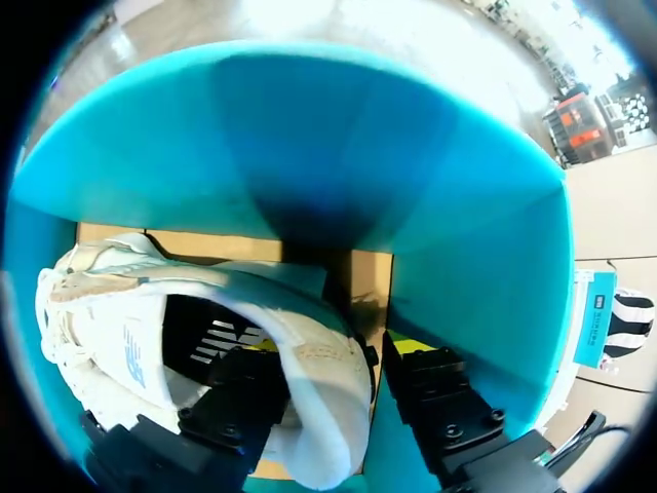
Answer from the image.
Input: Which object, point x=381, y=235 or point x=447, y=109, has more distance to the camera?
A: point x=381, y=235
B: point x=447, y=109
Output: A
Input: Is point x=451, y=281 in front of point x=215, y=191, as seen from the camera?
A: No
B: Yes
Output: A
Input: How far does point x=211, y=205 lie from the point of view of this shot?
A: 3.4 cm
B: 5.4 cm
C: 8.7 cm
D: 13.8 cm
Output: C
